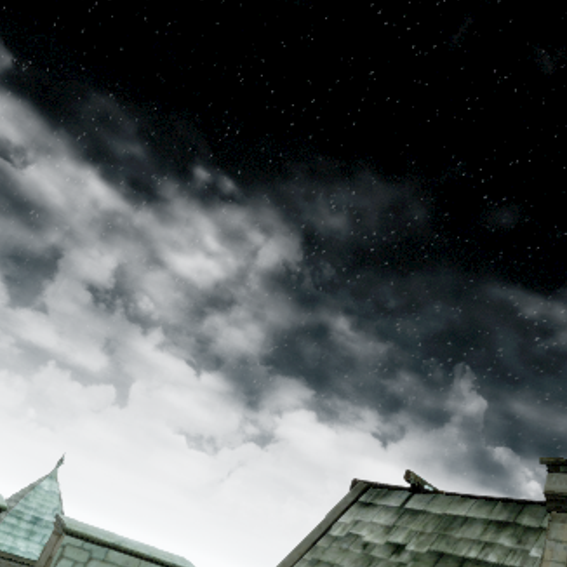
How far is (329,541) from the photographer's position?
47.4ft

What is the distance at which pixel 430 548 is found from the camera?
1214 cm

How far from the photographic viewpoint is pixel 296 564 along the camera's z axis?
1415cm

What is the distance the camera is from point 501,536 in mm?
11375

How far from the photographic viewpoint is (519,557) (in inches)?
414

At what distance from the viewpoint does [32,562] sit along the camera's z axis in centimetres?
3354

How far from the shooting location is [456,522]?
12.6m

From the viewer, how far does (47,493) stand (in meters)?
36.5

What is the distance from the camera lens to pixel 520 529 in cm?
1131
